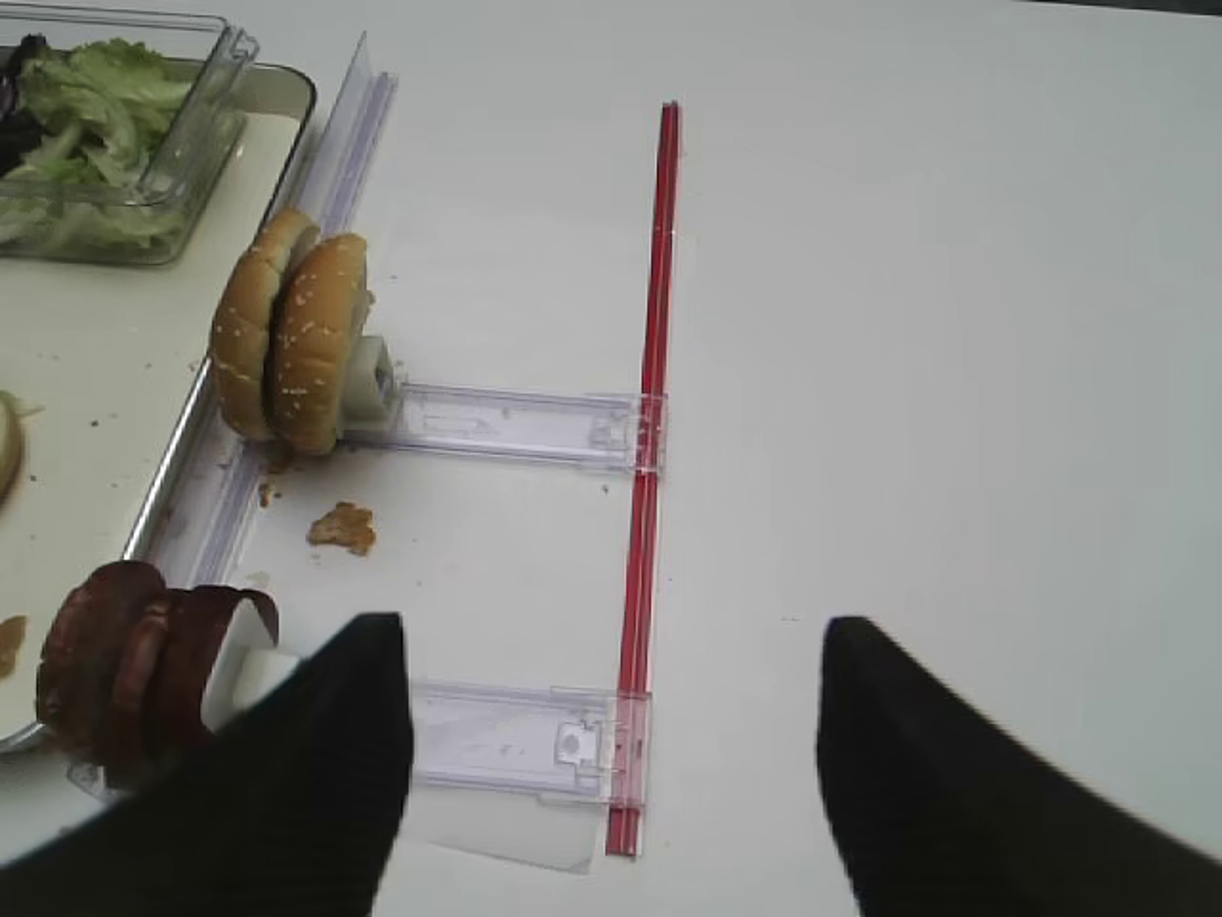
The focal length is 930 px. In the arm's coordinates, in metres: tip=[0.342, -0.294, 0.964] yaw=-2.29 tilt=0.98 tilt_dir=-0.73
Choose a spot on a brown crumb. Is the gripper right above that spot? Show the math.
Brown crumb: at (342, 526)
Going straight down, the gripper lands at: (599, 893)
Gap right in the image ≈ -0.103 m
Gap up in the image ≈ 0.132 m
Image right, in the arm's axes = (cos(yaw), sin(yaw)) = (cos(-2.29), sin(-2.29)) = (-0.659, -0.752)
Image up, in the arm's axes = (-sin(yaw), cos(yaw)) = (0.752, -0.659)
Move = gap right · image right + gap up · image up = -0.103 · (-0.659, -0.752) + 0.132 · (0.752, -0.659) = (0.167, -0.010) m
Goal = tip + move = (0.342, -0.294) + (0.167, -0.010) = (0.509, -0.304) m
Length of the move = √(0.167² + (-0.010)²) = 0.167 m
Lined up (within 0.02 m)? 0.167 ≥ 0.02, so no
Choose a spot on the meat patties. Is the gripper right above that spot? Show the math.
Meat patties: at (132, 660)
Going straight down, the gripper lands at: (599, 893)
Gap right in the image ≈ -0.139 m
Gap up in the image ≈ 0.054 m
Image right, in the arm's axes = (cos(yaw), sin(yaw)) = (cos(-2.29), sin(-2.29)) = (-0.659, -0.752)
Image up, in the arm's axes = (-sin(yaw), cos(yaw)) = (0.752, -0.659)
Move = gap right · image right + gap up · image up = -0.139 · (-0.659, -0.752) + 0.054 · (0.752, -0.659) = (0.132, 0.069) m
Goal = tip + move = (0.342, -0.294) + (0.132, 0.069) = (0.474, -0.225) m
Length of the move = √(0.132² + 0.069²) = 0.149 m
Lined up (within 0.02 m)? 0.149 ≥ 0.02, so no
